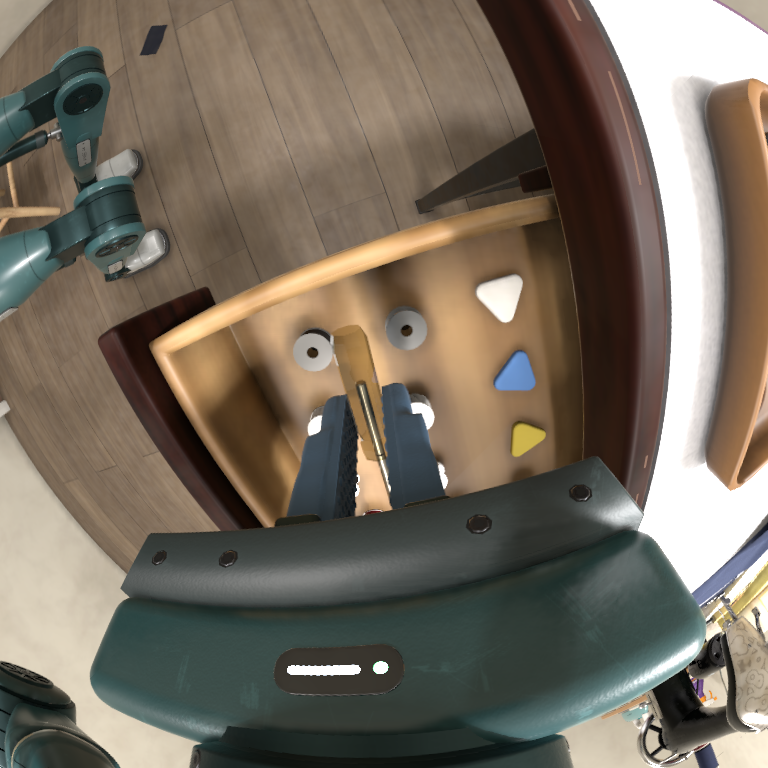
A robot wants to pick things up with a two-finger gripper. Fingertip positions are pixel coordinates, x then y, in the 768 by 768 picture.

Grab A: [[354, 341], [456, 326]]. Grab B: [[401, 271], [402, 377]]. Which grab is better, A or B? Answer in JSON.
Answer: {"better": "A", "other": "blocked"}

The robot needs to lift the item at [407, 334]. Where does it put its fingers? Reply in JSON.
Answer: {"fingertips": [[366, 341], [443, 312]]}

